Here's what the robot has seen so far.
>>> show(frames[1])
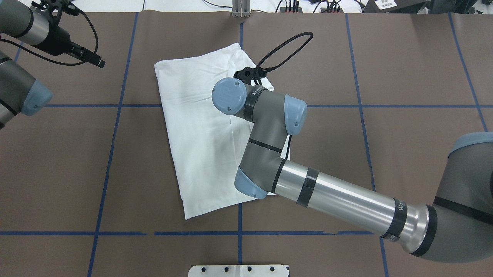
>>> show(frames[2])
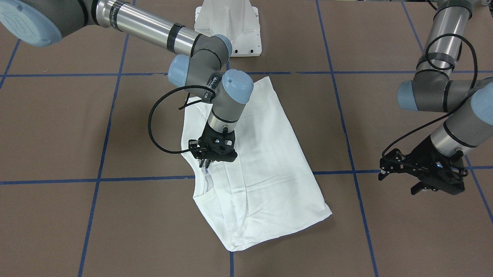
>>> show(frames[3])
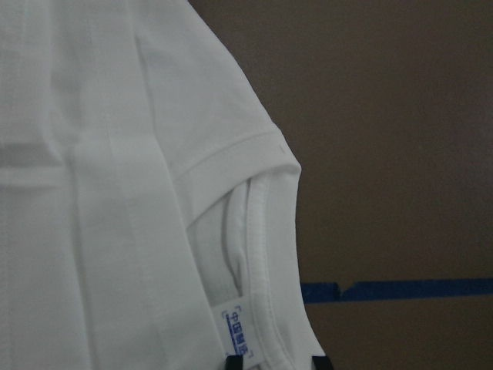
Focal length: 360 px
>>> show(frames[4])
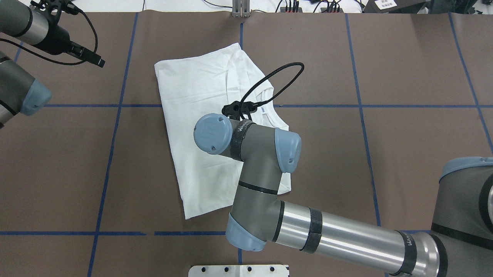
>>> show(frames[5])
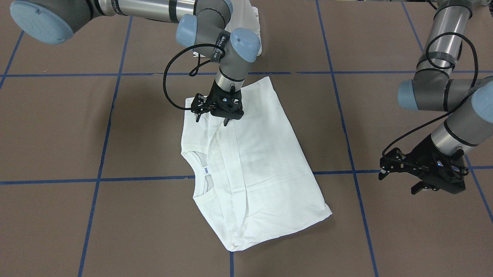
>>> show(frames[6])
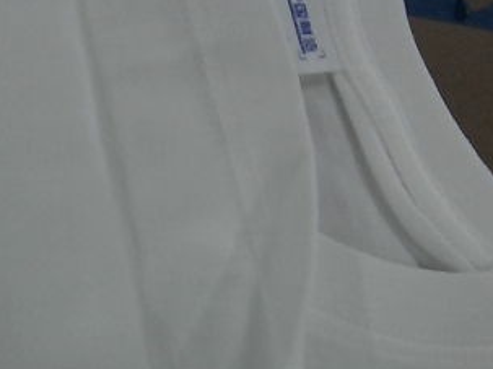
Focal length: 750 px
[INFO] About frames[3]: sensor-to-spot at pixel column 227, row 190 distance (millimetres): 178
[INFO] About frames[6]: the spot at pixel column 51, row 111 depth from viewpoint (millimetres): 179
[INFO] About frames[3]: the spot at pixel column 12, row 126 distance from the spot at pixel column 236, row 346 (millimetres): 138
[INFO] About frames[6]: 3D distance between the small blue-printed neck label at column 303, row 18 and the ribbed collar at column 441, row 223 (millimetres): 69
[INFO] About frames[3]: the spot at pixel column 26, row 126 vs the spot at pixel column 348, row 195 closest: spot at pixel column 26, row 126
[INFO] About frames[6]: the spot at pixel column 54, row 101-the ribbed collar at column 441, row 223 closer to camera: spot at pixel column 54, row 101
